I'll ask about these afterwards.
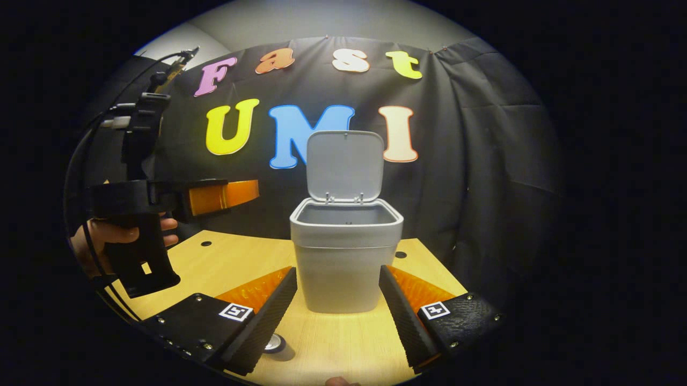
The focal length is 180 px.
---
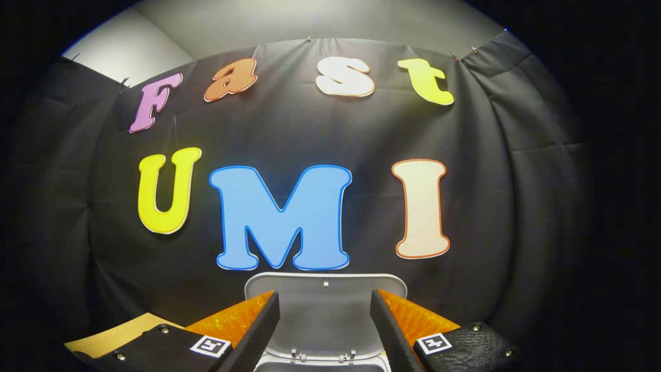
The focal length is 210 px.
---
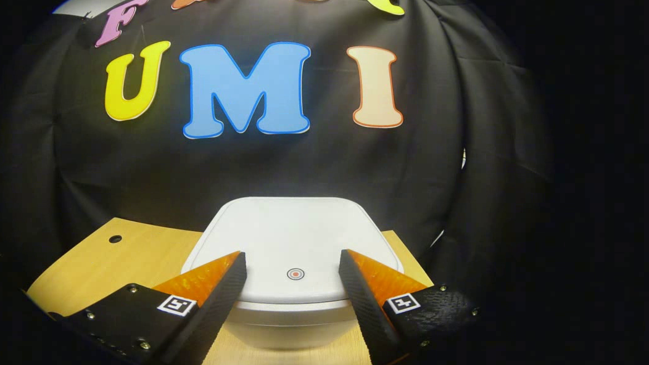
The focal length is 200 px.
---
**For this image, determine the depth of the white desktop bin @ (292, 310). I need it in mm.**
120 mm.

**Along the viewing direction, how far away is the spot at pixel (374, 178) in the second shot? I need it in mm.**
Roughly 499 mm from the viewpoint.

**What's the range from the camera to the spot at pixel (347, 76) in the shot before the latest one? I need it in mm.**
About 576 mm from the camera.

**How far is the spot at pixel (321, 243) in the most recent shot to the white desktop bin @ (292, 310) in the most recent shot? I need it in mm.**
They're about 94 mm apart.

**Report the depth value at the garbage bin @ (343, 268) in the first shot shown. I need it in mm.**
Close to 286 mm.

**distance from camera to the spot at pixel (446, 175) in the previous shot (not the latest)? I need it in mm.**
Estimated at 506 mm.

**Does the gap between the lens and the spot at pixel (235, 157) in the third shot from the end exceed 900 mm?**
no

